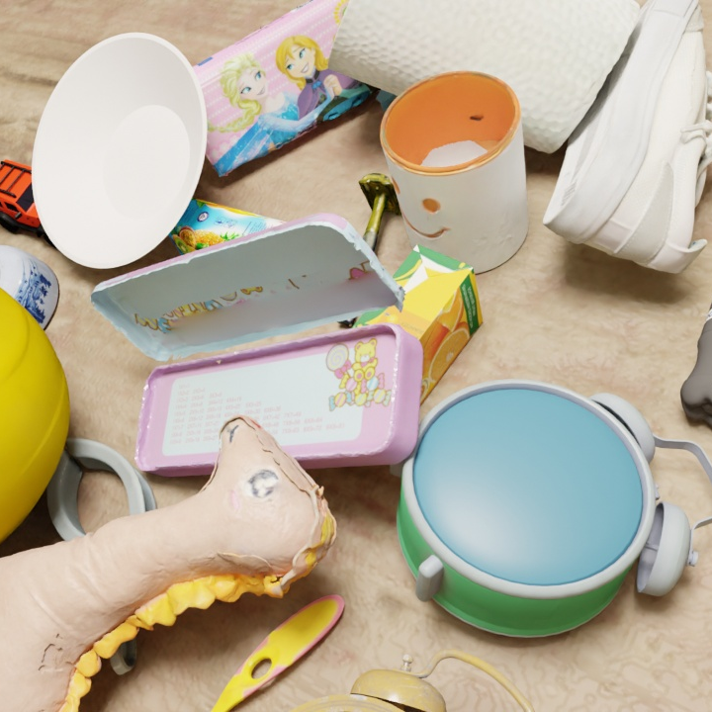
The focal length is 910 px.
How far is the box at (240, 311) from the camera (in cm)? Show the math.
Edges: (90, 298), (404, 298)
True size ~ 18.1 cm
Size in pixels = 404 - 90 = 314 px
Depth = focal length * true size / size in pixels = 910 * 18.1 / 314 = 52.5 cm
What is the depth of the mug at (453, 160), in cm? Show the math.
Edges: (478, 72), (478, 273)
True size ~ 12.9 cm
Size in pixels = 273 - 72 = 201 px
Depth = focal length * true size / size in pixels = 910 * 12.9 / 201 = 58.4 cm
